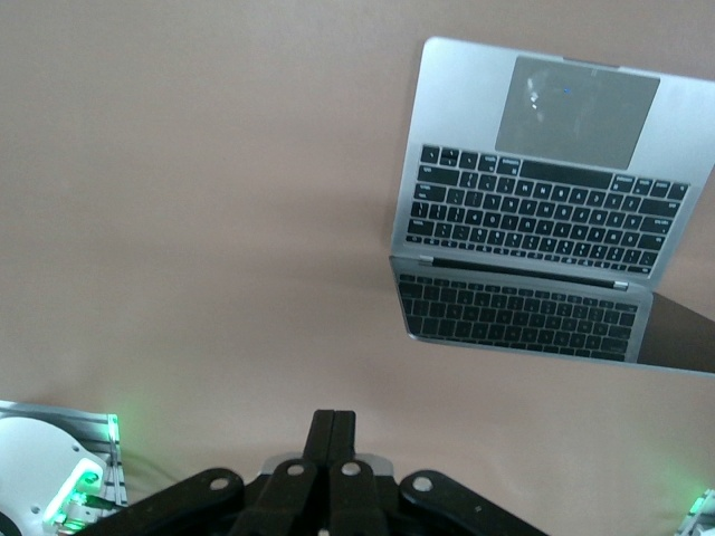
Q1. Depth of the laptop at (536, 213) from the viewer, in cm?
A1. 44.1 cm

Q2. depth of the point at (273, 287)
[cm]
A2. 48.4 cm

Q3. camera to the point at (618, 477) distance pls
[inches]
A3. 23.7 in

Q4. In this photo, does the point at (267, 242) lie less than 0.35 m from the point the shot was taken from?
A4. no

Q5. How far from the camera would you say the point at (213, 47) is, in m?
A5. 0.387 m

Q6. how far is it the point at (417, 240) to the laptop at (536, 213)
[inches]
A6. 4.9 in

